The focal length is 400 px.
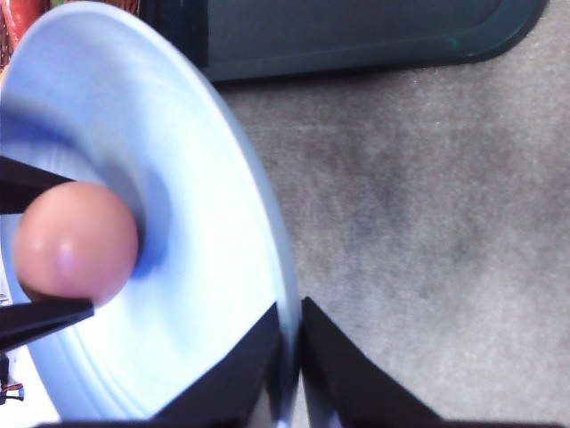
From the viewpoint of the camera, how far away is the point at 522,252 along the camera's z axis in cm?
15.7

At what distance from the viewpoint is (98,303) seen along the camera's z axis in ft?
0.546

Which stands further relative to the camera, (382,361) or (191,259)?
(382,361)

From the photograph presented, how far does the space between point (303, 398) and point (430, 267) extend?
10.7 centimetres

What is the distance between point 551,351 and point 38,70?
0.229m

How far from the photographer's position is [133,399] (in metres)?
0.182

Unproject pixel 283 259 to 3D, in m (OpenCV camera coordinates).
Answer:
(-0.002, 0.011, 0.096)

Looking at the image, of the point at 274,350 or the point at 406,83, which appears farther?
the point at 406,83

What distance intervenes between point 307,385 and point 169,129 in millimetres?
102

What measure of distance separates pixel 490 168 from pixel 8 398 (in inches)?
24.16

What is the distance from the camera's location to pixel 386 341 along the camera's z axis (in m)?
0.191

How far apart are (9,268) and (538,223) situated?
246 mm

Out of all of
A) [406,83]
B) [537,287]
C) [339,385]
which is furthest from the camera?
[406,83]

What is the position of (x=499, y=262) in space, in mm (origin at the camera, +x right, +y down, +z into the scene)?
(83, 20, 162)

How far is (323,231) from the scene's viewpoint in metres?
0.214

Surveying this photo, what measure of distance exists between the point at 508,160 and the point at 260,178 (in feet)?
0.375

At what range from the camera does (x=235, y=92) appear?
0.256 m

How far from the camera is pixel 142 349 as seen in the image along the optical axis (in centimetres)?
18.5

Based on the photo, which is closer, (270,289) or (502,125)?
(270,289)

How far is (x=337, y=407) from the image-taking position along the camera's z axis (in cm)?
6.8

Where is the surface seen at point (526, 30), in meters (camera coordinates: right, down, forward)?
(0.090, -0.070, 0.155)

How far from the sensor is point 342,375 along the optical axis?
0.078m

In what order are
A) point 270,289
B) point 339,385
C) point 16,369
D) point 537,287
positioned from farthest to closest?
point 16,369 > point 537,287 > point 270,289 > point 339,385
